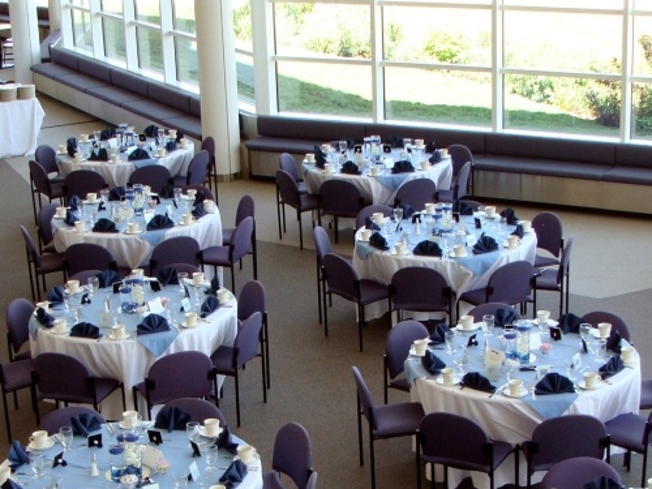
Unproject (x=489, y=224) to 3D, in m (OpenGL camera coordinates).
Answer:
(1.41, 0.17, -11.25)

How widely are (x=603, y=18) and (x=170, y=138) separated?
5027 mm

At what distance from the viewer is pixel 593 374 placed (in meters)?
8.04

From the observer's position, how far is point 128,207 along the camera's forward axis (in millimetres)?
11894

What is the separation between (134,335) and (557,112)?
762 centimetres

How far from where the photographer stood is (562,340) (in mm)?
8699

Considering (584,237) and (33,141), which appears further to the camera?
(33,141)

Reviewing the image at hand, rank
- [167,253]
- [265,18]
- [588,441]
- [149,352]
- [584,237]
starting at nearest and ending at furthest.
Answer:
1. [588,441]
2. [149,352]
3. [167,253]
4. [584,237]
5. [265,18]

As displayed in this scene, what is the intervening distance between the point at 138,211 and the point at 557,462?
550 centimetres

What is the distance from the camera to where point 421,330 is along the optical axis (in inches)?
355

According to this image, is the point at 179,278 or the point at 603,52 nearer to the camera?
the point at 179,278

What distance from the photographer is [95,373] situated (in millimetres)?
9122

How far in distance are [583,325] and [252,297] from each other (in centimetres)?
257

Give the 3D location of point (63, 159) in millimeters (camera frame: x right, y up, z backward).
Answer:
(-2881, 929, -14261)

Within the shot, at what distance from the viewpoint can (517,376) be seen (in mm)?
8204

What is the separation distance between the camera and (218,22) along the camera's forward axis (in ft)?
51.3

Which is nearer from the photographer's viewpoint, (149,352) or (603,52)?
(149,352)

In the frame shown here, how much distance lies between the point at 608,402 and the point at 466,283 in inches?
104

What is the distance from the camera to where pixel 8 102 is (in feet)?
58.1

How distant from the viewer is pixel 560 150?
14894 millimetres

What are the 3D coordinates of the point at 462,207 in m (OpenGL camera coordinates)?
(1.21, 0.32, -11.60)

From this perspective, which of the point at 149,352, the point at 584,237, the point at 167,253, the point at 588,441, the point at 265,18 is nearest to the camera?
the point at 588,441

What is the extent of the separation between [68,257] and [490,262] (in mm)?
3582
